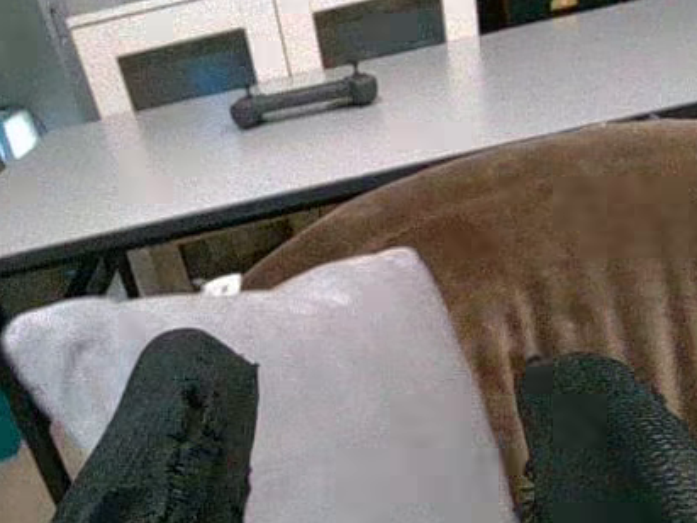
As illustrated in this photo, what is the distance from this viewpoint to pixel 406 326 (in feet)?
1.254

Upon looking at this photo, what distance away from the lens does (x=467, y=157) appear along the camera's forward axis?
622 millimetres

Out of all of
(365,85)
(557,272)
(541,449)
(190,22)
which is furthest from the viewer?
(190,22)

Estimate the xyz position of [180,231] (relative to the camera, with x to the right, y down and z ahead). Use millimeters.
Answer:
(-163, -28, 669)

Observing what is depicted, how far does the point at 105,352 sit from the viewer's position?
11.10 inches

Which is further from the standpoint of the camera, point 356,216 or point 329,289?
point 356,216

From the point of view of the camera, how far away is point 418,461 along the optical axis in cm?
33.7

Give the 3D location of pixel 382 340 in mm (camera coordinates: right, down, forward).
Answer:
(18, 42, 363)

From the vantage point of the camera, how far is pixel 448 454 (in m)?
0.352

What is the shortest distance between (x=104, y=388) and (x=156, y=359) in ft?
0.689

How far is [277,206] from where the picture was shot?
2.141ft

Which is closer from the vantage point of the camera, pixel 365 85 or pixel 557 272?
pixel 557 272

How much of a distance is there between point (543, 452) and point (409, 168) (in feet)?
1.871

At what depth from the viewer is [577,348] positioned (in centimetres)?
52.6

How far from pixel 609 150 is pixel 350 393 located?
0.356m

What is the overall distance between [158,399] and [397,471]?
271 millimetres

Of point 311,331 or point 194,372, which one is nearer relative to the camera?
point 194,372

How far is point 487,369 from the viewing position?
52.8cm

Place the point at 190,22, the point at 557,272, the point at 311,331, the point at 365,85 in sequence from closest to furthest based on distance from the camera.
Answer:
the point at 311,331 < the point at 557,272 < the point at 365,85 < the point at 190,22

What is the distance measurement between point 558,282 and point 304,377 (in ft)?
0.926

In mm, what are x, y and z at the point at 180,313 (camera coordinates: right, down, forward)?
(-78, 24, 317)

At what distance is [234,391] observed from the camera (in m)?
0.087

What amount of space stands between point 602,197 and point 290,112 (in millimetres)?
522
